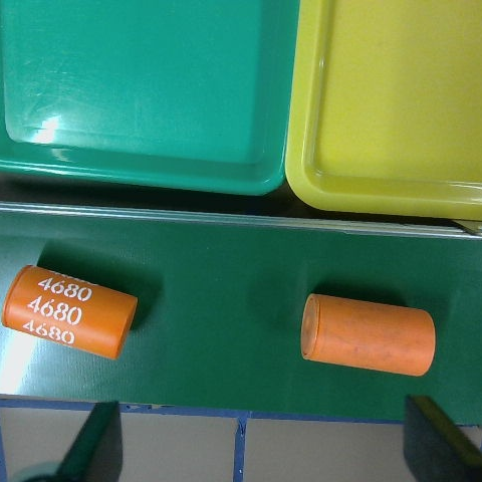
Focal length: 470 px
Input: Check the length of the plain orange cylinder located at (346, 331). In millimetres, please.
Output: 89 mm
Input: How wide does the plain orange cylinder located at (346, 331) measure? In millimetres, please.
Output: 44 mm
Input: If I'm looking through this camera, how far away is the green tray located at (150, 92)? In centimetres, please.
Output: 36.5 cm
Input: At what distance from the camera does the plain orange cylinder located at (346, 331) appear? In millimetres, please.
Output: 312 mm
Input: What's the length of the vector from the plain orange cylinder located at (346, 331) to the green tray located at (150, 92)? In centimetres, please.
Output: 23.1 cm
